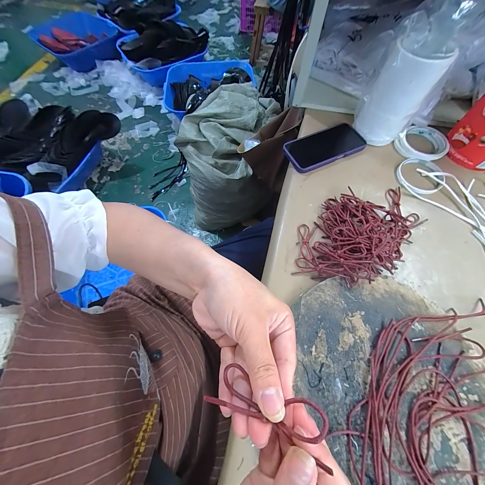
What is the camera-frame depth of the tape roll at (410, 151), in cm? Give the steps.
Edges: (394, 140), (449, 149)
Actual span parallel to the image plane ~ 11.7 cm
Span in pixels = sqrt((449 - 394)**2 + (149 - 140)**2) = 56 px
Focal length ~ 210 px
Distance from the camera = focal length * actual span / span in pixels = 210 * 11.7 / 56 = 43.9 cm
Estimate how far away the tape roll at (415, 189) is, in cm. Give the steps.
Edges: (396, 176), (444, 176)
Actual span parallel to the image plane ~ 9.4 cm
Span in pixels = 444 - 396 = 48 px
Distance from the camera = focal length * actual span / span in pixels = 210 * 9.4 / 48 = 41.1 cm
